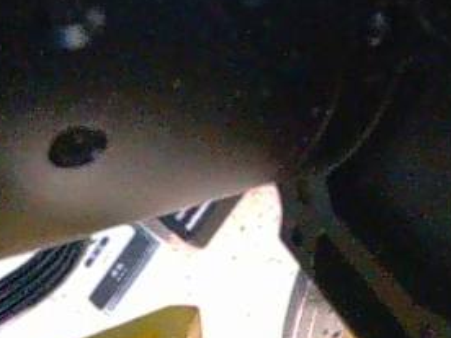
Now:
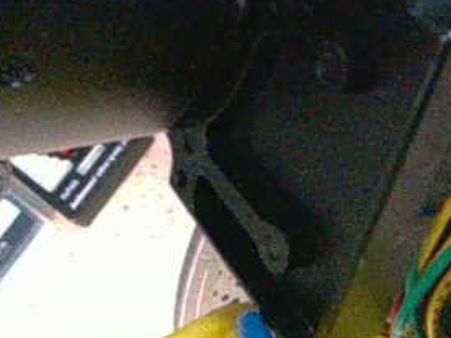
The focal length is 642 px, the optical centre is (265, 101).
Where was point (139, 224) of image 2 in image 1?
[257, 246]
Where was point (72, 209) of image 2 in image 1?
[188, 230]
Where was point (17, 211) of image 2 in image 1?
[132, 232]
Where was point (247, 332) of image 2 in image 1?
on the gripper
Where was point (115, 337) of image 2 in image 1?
out of view
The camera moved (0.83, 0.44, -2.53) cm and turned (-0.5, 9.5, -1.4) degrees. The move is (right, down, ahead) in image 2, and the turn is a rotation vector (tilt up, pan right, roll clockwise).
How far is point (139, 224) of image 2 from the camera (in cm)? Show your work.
In image 1: (257, 246)
Lens distortion: small
Without the rotation = (257, 246) rotated by (0.5, -9.5, 1.4) degrees = (146, 241)
Disparity in y = 241 − 224 = 17 px
Pixels from centre = 241 − 101 = 140 px
Depth = (focal length × move down − pixels from centre × move ahead) ÷ disparity = (642 × 0.44 − 140 × (-2.53)) ÷ 17 = (282.48 − (-354.2)) ÷ 17 = 636.68 ÷ 17 = 37.5 cm
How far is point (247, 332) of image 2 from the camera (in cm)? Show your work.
In image 1: it moves with the camera, so can't triangulate
Depth ≈ 7.0 cm
